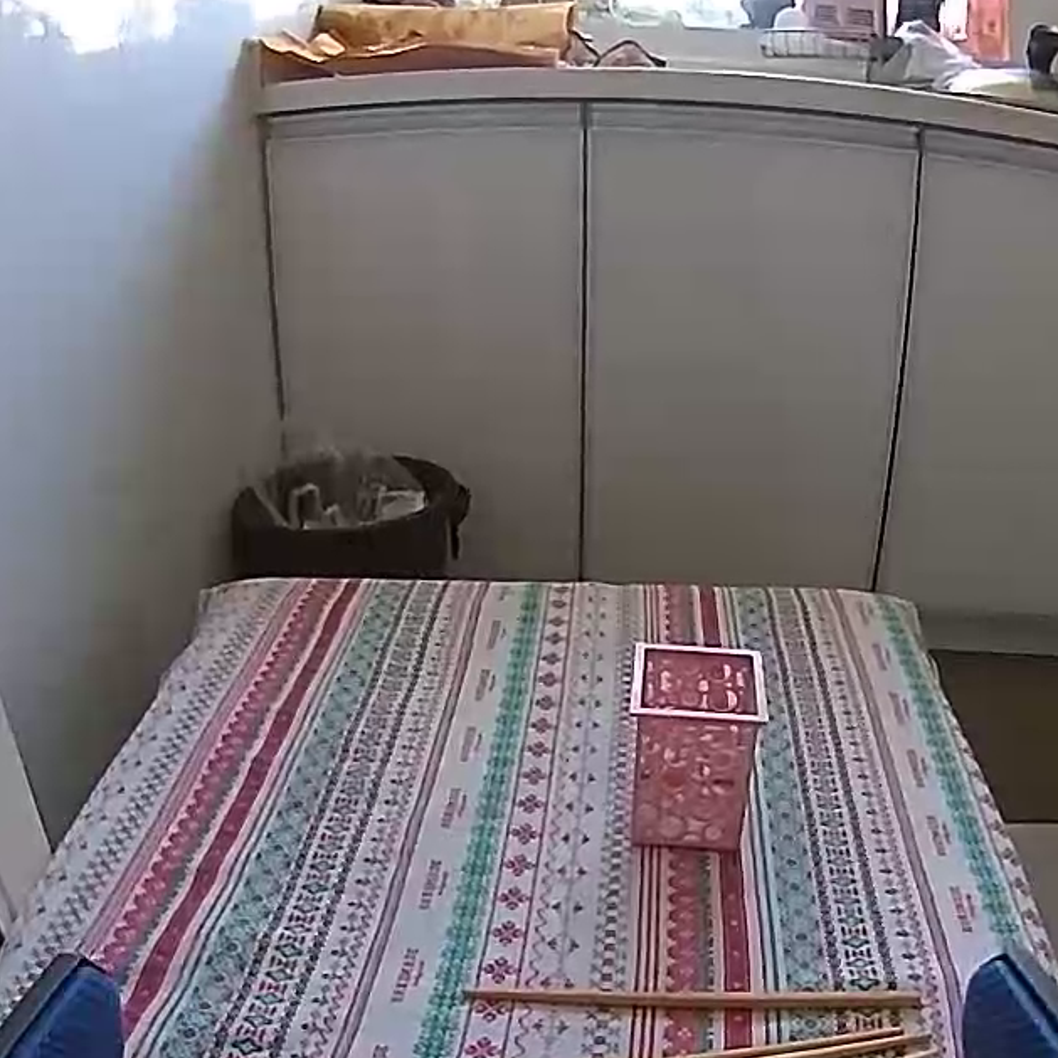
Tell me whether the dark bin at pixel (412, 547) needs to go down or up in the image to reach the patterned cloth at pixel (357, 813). down
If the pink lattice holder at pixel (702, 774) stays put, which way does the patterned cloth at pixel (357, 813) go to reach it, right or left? right
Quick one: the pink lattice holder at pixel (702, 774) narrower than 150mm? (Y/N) Y
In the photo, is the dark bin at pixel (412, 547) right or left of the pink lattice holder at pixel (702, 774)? left
